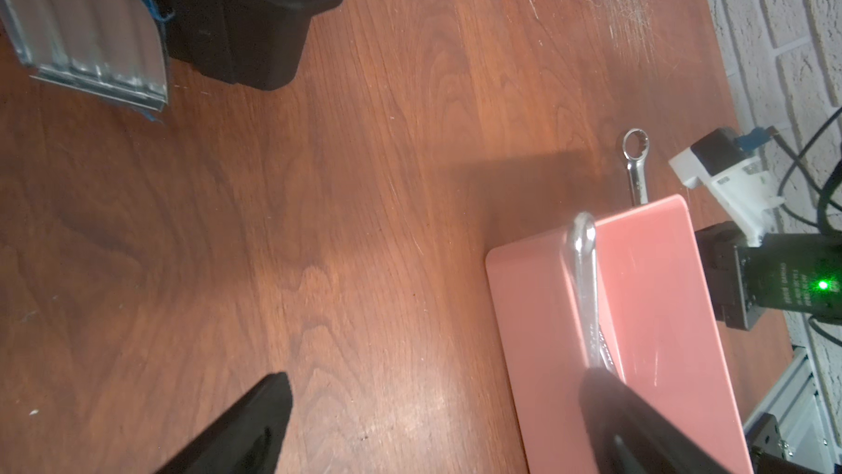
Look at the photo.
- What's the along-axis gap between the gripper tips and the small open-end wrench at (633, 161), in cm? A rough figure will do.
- Roughly 28 cm.
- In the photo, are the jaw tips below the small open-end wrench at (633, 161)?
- Yes.
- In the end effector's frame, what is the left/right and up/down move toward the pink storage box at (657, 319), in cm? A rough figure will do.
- 19 cm to the right, 13 cm down.
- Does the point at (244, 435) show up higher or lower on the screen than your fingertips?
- Lower.
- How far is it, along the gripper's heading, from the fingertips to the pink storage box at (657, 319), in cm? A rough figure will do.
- Roughly 14 cm.
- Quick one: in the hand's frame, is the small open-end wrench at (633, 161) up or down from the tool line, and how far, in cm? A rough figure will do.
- 4 cm down.
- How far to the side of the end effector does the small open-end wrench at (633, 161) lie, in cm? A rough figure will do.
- 23 cm to the right.
